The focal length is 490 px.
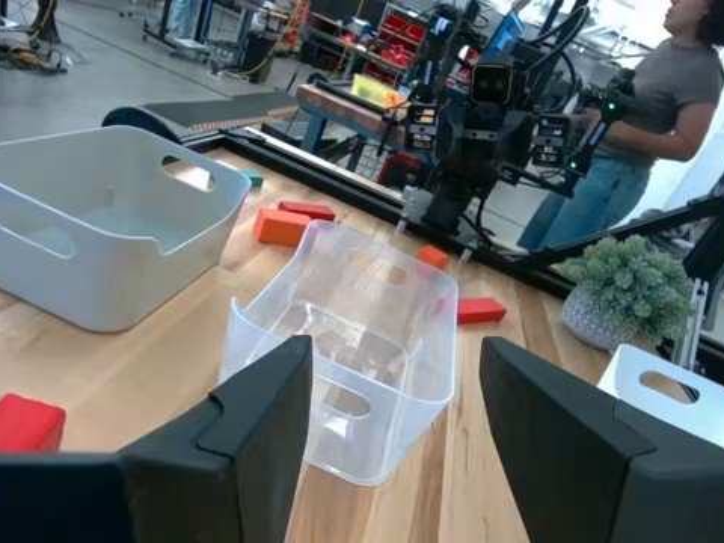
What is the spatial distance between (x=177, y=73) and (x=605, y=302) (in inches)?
164.18

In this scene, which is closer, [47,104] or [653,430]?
[653,430]

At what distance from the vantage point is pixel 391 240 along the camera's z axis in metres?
0.71

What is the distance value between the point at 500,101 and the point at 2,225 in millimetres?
521

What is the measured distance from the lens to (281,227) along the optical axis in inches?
21.69

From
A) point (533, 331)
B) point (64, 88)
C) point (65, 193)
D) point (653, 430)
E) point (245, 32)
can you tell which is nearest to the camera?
point (653, 430)

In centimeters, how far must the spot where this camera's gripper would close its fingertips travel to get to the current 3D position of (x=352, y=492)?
21.9

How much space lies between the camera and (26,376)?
279 mm

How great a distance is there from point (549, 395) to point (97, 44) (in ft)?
16.48

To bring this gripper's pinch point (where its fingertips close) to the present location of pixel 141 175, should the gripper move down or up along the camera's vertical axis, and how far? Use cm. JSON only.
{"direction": "up", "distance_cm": 11.4}

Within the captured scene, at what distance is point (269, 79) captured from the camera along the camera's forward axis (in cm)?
383.3

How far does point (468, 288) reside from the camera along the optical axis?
65.0cm

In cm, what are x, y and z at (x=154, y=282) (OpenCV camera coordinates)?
(-14.3, 0.8, 33.5)

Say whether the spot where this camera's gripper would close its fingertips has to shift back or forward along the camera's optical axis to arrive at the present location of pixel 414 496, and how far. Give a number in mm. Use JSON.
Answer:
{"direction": "forward", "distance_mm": 201}

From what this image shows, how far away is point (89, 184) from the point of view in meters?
0.44

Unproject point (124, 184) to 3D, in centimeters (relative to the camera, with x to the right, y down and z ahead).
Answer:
(-23.1, -8.4, 47.3)

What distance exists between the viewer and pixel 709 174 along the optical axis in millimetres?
3332

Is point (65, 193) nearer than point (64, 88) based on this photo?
Yes

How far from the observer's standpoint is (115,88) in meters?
3.42

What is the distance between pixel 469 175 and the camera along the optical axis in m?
0.69

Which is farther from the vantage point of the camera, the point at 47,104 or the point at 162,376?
the point at 47,104

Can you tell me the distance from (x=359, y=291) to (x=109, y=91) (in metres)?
3.59

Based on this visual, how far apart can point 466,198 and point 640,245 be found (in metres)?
0.25

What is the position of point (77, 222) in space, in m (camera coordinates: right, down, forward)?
(-0.165, -0.028, 0.281)

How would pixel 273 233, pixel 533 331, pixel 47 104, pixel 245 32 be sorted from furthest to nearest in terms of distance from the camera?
pixel 245 32 > pixel 47 104 > pixel 533 331 > pixel 273 233

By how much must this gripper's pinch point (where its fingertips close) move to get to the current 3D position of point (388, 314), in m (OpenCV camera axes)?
(0.015, 0.021, 0.353)

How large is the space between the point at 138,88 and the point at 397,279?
3.79 metres
